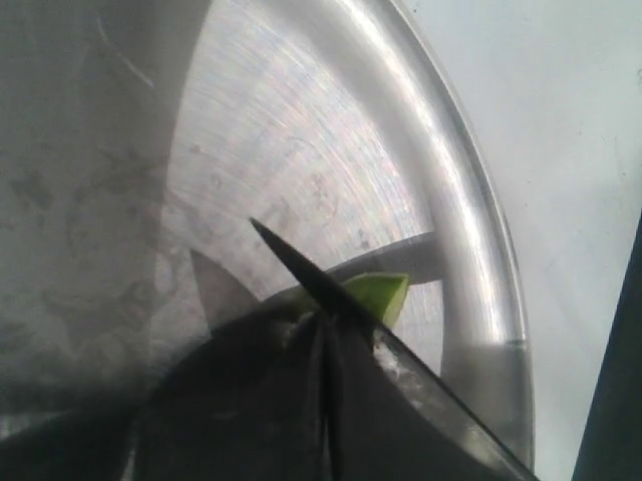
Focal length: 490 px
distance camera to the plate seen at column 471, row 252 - 0.180 m
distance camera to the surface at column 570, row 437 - 0.215 m
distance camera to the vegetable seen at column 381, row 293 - 0.138 m
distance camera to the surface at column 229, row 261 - 0.117 m
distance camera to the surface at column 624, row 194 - 0.300 m
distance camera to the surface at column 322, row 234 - 0.135 m
